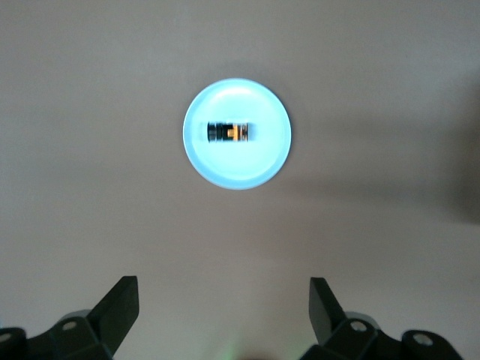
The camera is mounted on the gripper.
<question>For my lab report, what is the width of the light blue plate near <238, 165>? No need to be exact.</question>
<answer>18 cm</answer>
